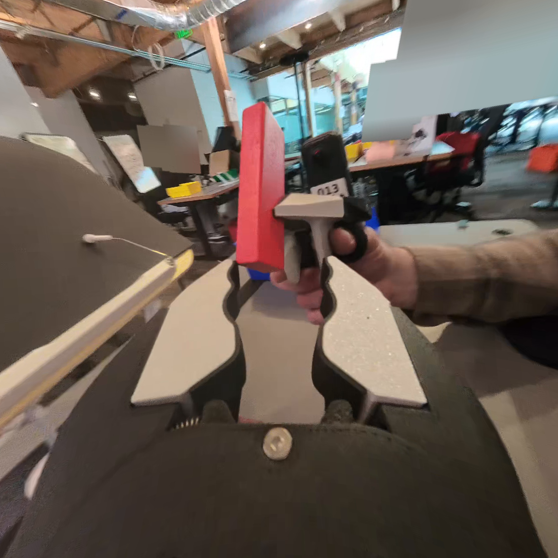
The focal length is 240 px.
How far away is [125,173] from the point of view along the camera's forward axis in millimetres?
1370

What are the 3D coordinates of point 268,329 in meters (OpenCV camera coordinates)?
(-0.018, 0.090, 0.421)

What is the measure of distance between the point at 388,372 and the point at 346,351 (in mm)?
13

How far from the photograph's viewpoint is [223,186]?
255.0 centimetres

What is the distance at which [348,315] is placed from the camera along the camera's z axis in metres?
0.086

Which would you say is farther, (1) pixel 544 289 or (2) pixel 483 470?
(1) pixel 544 289

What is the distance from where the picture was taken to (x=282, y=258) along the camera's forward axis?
5.55 inches

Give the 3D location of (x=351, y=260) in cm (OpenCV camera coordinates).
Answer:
(5.9, -1.6, 19.0)

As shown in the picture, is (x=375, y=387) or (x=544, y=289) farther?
(x=544, y=289)

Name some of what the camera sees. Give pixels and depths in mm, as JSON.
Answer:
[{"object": "dark lamp shade", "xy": [58, 241], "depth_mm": 255}, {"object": "long red block", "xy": [260, 186], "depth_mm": 124}]

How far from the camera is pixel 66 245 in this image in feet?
0.843

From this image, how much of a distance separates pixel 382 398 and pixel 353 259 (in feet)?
0.465

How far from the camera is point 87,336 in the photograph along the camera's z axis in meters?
0.205

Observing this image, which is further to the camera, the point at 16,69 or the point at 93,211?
the point at 16,69

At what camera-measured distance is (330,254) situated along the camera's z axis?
18.3cm

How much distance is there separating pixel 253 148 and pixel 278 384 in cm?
29.0

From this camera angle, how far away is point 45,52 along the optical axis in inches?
173.03

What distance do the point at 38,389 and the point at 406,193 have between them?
2.992 m
